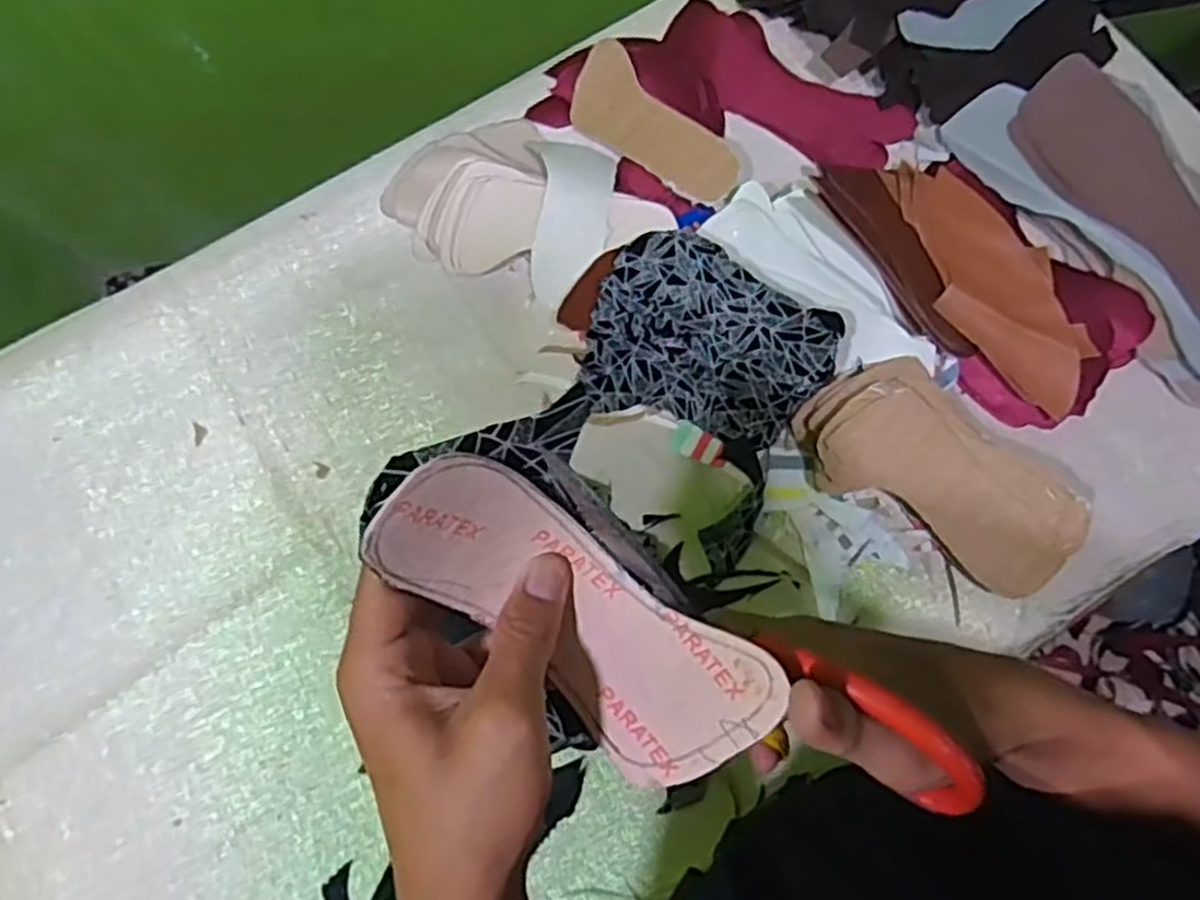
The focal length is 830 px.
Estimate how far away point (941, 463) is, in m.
0.55
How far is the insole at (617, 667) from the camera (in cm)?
28.4
